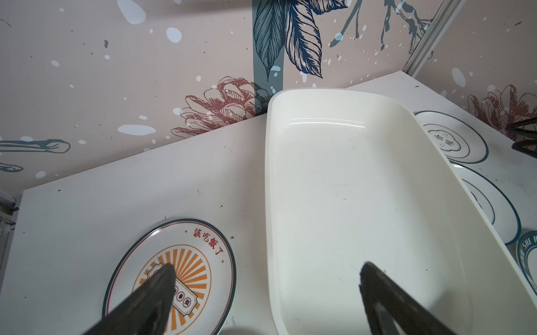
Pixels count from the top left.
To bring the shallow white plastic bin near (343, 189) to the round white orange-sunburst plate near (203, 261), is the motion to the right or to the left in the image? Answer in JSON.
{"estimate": "left"}

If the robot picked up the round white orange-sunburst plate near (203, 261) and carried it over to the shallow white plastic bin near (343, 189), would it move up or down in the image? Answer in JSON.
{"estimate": "up"}

